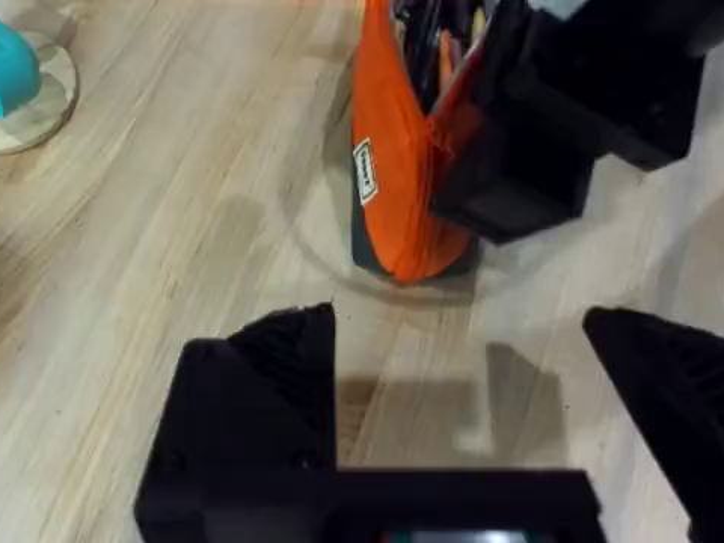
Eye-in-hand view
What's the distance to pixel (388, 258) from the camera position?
Approx. 0.327 metres
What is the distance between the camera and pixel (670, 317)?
Approx. 0.359 metres
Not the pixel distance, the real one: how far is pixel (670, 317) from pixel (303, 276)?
Approx. 0.236 metres
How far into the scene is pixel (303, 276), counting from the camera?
Approx. 0.361 metres
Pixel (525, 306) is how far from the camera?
Approx. 0.359 metres
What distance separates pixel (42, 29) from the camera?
Approx. 0.412 metres
